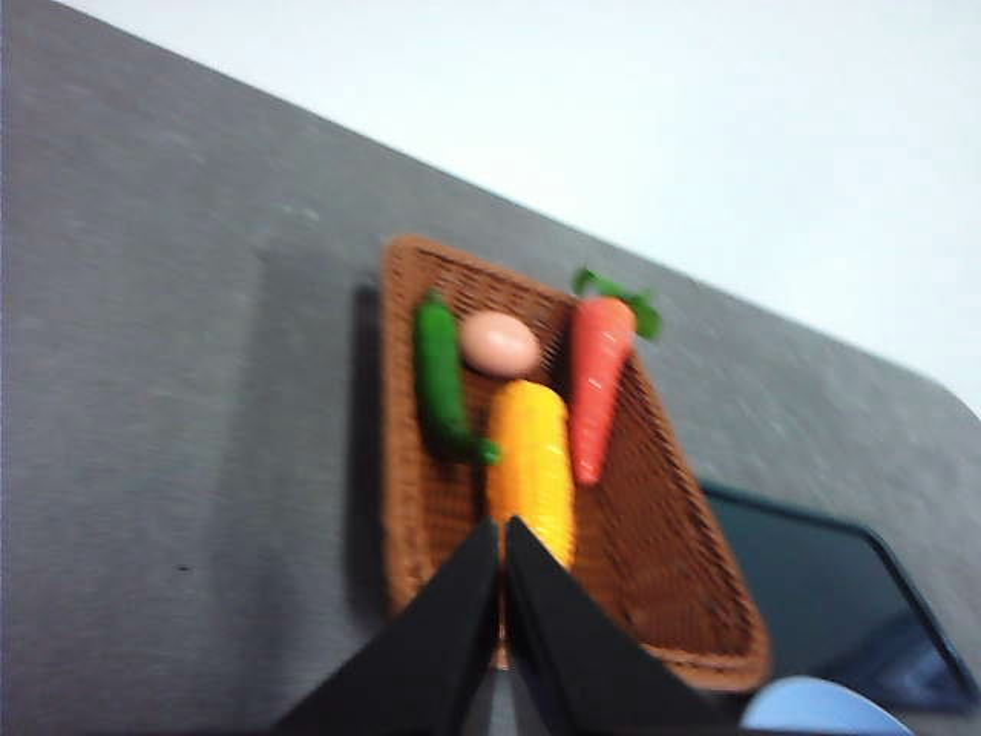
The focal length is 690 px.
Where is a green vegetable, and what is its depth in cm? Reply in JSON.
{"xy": [442, 382], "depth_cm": 40.9}
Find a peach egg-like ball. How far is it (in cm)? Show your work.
Location: (500, 344)
Endpoints: (500, 313), (500, 377)
Apparent size = 377 - 313 = 64 px
Actual size ≈ 4.4 cm
Depth = focal length · actual size / apparent size = 690 · 4.4 / 64 = 47.4 cm
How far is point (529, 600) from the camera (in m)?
0.091
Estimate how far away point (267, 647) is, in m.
0.285
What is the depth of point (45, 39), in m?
0.550
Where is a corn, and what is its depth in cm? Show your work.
Location: (529, 466)
Endpoints: (487, 476), (573, 472)
Apparent size = √((573 - 487)² + (476 - 472)²) = 86 px
Actual size ≈ 4.7 cm
Depth = focal length · actual size / apparent size = 690 · 4.7 / 86 = 37.7 cm
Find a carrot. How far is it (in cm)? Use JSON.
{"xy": [595, 382], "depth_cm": 46.5}
